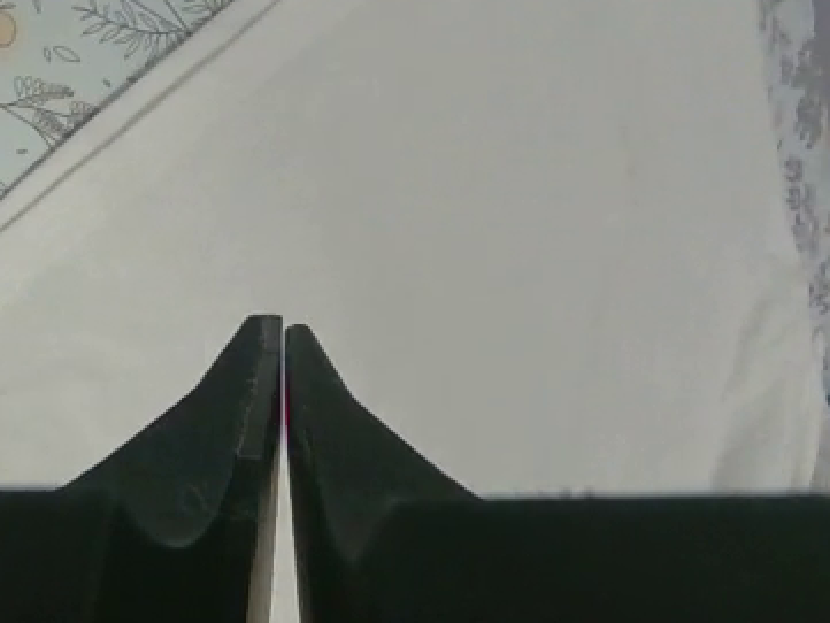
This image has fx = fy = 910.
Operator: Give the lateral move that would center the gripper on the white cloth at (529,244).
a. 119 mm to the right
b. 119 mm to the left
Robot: a
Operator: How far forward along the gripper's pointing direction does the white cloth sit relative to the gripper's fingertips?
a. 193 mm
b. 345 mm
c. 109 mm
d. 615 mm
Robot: a
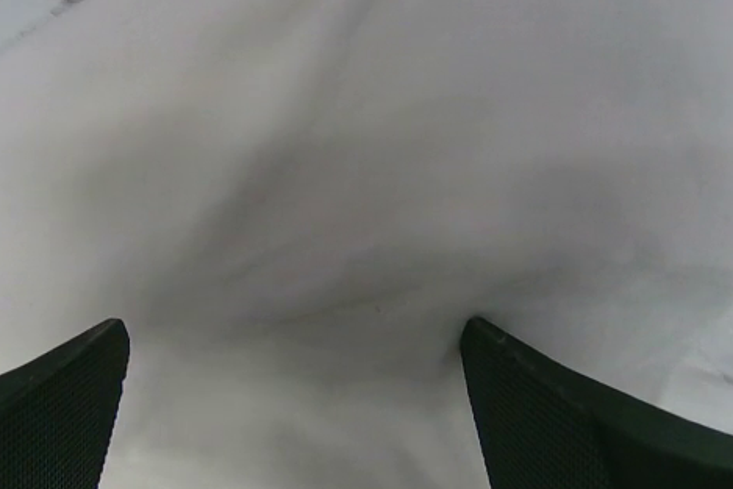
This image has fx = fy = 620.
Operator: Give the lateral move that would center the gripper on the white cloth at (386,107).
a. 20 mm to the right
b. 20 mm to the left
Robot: a
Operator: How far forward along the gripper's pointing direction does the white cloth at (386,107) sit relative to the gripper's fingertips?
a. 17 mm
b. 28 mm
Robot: b
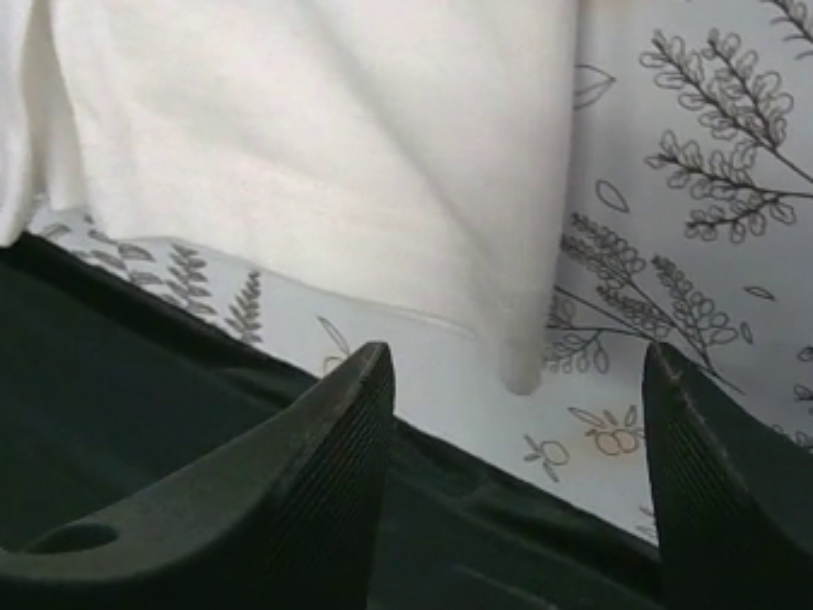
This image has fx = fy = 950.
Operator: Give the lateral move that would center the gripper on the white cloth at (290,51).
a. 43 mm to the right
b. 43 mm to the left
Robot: b
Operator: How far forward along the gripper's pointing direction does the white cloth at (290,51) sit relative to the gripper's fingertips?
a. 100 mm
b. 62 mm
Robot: b
